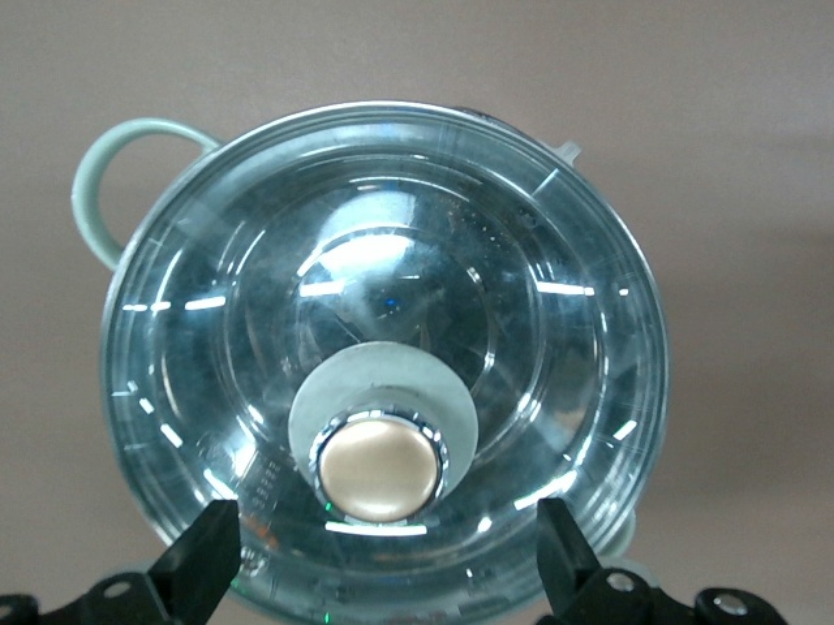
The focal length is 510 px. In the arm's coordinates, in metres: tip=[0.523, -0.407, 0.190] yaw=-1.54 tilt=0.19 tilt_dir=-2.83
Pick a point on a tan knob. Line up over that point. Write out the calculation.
Tan knob: at (379, 468)
Where the gripper would land: (389, 507)
Error right in the image ≈ -0.002 m
Error up in the image ≈ 0.014 m
Image right, in the arm's axes = (cos(yaw), sin(yaw)) = (cos(-1.54), sin(-1.54)) = (0.031, -1.000)
Image up, in the arm's axes = (-sin(yaw), cos(yaw)) = (1.000, 0.031)
Move = error right × image right + error up × image up = -0.002 × (0.031, -1.000) + 0.014 × (1.000, 0.031) = (0.014, 0.002) m
New position = tip + move = (0.523, -0.407) + (0.014, 0.002) = (0.537, -0.405) m
Distance to move = √(0.014² + 0.002²) = 0.014 m
Lined up already (within 0.02 m)? 0.014 < 0.02, so yes
